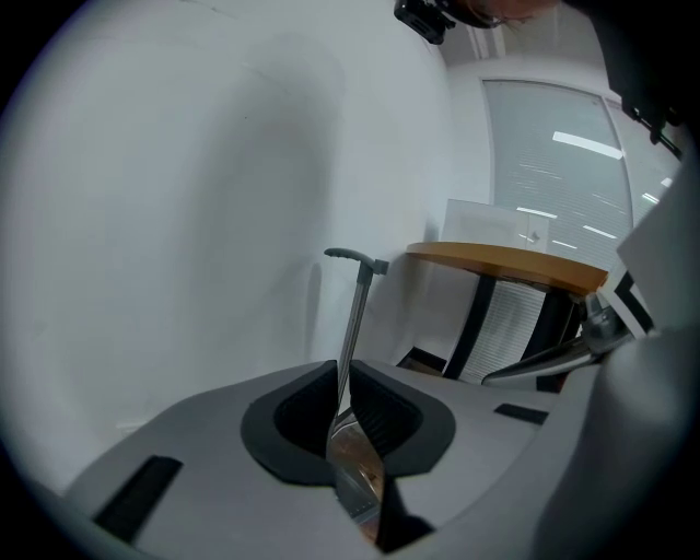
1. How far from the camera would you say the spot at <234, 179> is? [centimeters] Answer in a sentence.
From the viewpoint of this photo, the spot at <234, 179> is 16.0 centimeters away.
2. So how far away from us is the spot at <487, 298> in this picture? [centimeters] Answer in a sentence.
The spot at <487, 298> appears at a camera distance of 54.8 centimeters.
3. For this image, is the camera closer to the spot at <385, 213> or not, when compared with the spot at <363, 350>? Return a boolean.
True
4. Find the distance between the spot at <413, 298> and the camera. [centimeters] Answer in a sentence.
The photo places the spot at <413, 298> at a depth of 76.9 centimeters.
